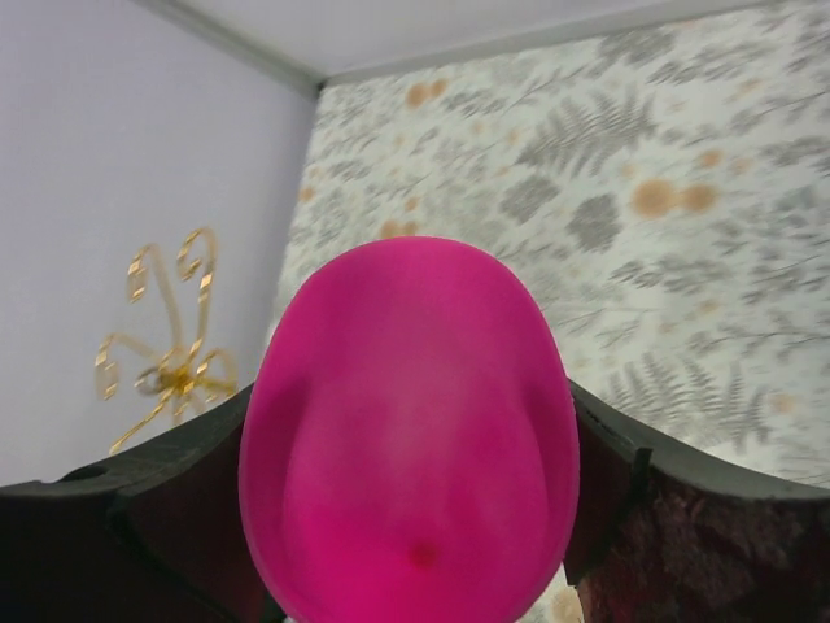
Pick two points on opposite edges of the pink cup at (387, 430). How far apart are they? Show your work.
Physical size ≈ 6.3 cm
Edges: (244, 430), (575, 430)
Size in pixels = 575 − 244 = 331 px
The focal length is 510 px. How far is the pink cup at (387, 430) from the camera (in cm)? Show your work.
Distance = focal length × physical size ÷ size in pixels = 510 × 6.3 ÷ 331 = 9.7 cm
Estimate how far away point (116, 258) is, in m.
0.75
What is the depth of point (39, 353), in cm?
69.9
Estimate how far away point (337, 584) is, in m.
0.10
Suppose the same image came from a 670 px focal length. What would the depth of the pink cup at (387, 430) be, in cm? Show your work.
Distance = focal length × physical size ÷ size in pixels = 670 × 6.3 ÷ 331 = 12.8 cm
